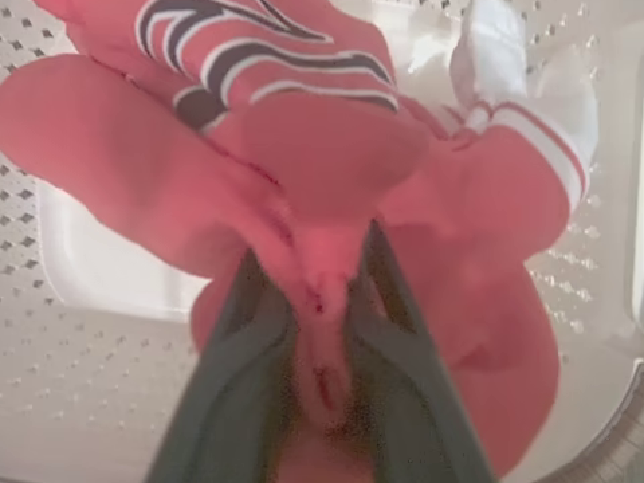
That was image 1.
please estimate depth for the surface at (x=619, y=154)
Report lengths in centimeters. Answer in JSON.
{"value_cm": 23}

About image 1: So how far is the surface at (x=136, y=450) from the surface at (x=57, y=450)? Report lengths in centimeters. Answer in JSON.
{"value_cm": 3}

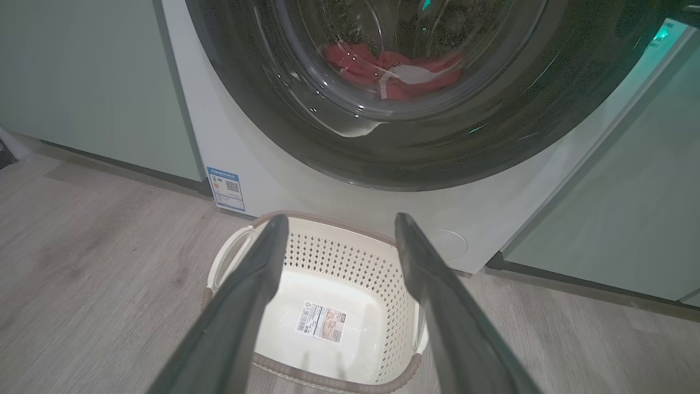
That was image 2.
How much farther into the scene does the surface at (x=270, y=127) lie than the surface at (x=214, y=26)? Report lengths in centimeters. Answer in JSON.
{"value_cm": 8}

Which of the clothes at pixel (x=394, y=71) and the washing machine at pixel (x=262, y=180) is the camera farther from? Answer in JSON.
{"value": "washing machine"}

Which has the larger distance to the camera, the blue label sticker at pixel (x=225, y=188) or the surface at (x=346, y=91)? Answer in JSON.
{"value": "blue label sticker at pixel (x=225, y=188)"}

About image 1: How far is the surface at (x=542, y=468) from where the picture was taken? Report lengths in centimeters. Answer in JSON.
{"value_cm": 23}

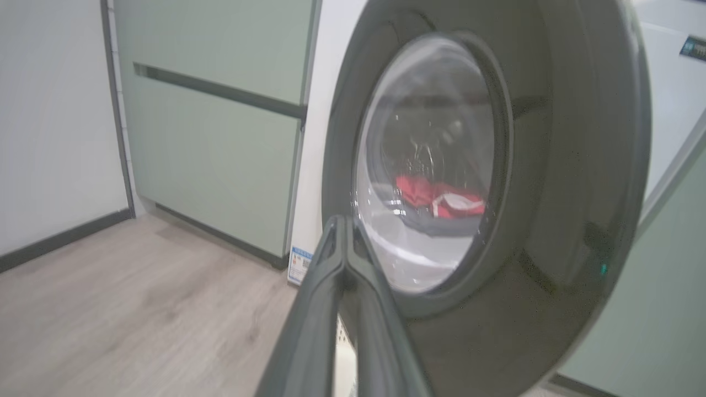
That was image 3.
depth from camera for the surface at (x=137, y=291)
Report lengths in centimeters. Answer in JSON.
{"value_cm": 69}

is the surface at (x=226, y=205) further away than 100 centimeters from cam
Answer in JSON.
{"value": false}

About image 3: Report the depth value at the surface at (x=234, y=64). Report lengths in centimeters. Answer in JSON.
{"value_cm": 59}

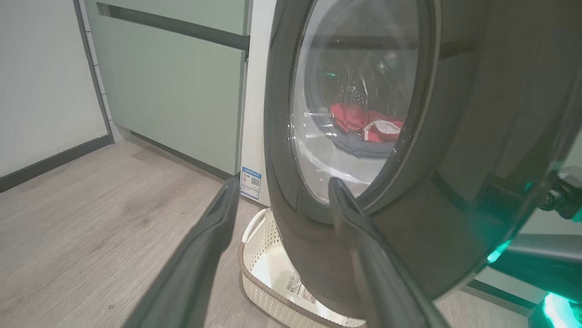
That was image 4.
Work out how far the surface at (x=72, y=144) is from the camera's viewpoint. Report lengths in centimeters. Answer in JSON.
{"value_cm": 80}

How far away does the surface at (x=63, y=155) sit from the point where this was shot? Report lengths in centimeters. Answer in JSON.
{"value_cm": 78}

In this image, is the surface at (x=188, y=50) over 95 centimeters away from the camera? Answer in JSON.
{"value": false}

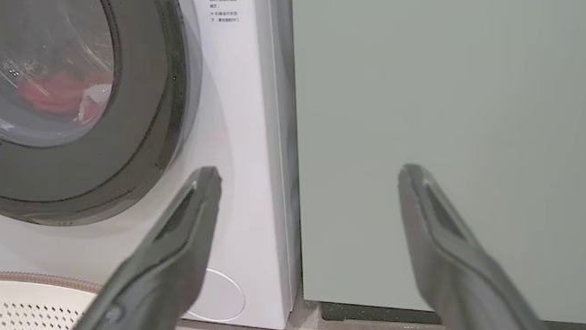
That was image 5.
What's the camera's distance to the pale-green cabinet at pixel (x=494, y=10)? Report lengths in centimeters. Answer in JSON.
{"value_cm": 43}

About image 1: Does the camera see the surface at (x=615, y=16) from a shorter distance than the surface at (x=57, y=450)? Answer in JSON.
{"value": true}

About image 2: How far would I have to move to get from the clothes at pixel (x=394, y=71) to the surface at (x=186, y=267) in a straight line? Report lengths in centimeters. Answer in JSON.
{"value_cm": 56}

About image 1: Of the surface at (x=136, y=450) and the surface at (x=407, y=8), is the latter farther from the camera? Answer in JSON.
{"value": true}

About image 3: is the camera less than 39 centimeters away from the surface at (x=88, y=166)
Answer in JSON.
{"value": false}

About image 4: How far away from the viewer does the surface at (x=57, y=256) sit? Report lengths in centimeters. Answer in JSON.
{"value_cm": 54}

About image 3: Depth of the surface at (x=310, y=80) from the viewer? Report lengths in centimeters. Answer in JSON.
{"value_cm": 55}

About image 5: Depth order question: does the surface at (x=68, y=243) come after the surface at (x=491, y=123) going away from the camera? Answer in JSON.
{"value": true}

